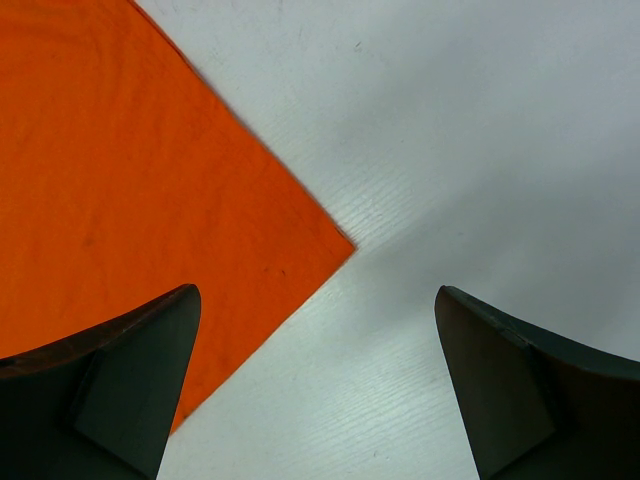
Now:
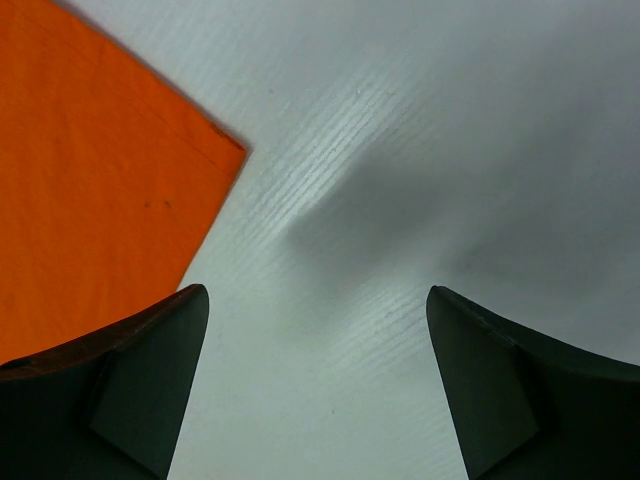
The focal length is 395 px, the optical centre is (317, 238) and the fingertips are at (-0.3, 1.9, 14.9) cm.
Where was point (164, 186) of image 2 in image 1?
[285, 260]
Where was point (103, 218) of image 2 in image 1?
[226, 273]
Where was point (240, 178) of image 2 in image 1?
[345, 265]
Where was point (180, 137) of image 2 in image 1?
[309, 230]
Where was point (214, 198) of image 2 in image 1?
[322, 275]
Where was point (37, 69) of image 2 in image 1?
[213, 163]
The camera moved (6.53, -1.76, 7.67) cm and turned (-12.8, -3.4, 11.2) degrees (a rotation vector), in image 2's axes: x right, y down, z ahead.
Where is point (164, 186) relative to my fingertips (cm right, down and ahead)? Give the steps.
Match in image 1: (285, 260)
Lens distortion: small
Corrected for the turn = (285, 260) rotated by (12.8, 3.4, -11.2) degrees = (304, 175)
Parallax in x = 304 - 164 = 140 px
Pixels from centre = 304 - 317 = -13 px
Depth = (focal length · move right - pixels from centre · move ahead) / parallax = (395 · 6.53 - (-13) · 7.67) / 140 = (2579.35 - (-99.71)) / 140 = 2679.06 / 140 = 19.1 cm
Right of the camera = (x - centre x) · depth / focal length = (164 - 317) · 19.1 / 395 = -7.4 cm
Down from the camera = (y - centre y) · depth / focal length = (186 - 238) · 19.1 / 395 = -2.5 cm
From the fingertips = (right, down, depth) - fingertips = (-7.4, -2.5, 19.1) - (-0.3, 1.9, 14.9) = (-7.1, -4.4, 4.2) cm
Between the fingers? no
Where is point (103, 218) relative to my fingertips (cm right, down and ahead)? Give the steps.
Match in image 1: (226, 273)
Lens distortion: small
Corrected for the turn = (226, 273) rotated by (12.8, 3.4, -11.2) degrees = (250, 200)
Parallax in x = 250 - 103 = 147 px
Pixels from centre = 250 - 317 = -67 px
Depth = (focal length · move right - pixels from centre · move ahead) / parallax = (395 · 6.53 - (-67) · 7.67) / 147 = (2579.35 - (-513.89)) / 147 = 3093.24 / 147 = 21.0 cm
Right of the camera = (x - centre x) · depth / focal length = (103 - 317) · 21.0 / 395 = -11.4 cm
Down from the camera = (y - centre y) · depth / focal length = (218 - 238) · 21.0 / 395 = -1.1 cm
From the fingertips = (right, down, depth) - fingertips = (-11.4, -1.1, 21.0) - (-0.3, 1.9, 14.9) = (-11.1, -3.0, 6.1) cm
Between the fingers? no
